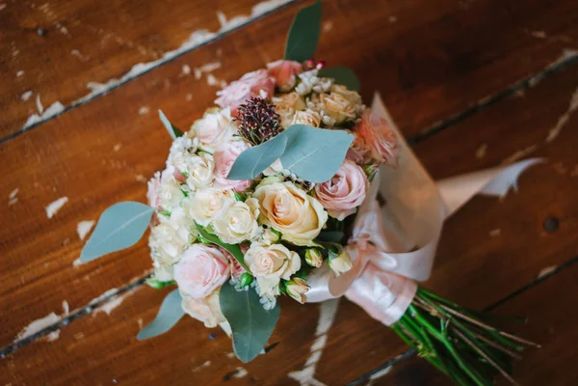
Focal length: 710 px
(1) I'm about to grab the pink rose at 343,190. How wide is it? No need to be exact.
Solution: The pink rose at 343,190 is roughly 0.04 m across.
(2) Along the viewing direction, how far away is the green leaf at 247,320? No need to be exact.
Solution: The camera is separated from the green leaf at 247,320 by 0.57 m.
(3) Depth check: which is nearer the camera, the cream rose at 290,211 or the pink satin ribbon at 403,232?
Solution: Of the cream rose at 290,211 and the pink satin ribbon at 403,232, the shallower in depth is the cream rose.
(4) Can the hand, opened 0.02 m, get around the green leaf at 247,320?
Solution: No.
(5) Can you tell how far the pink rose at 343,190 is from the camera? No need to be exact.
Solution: From where the picture was taken, the pink rose at 343,190 is about 0.54 m away.
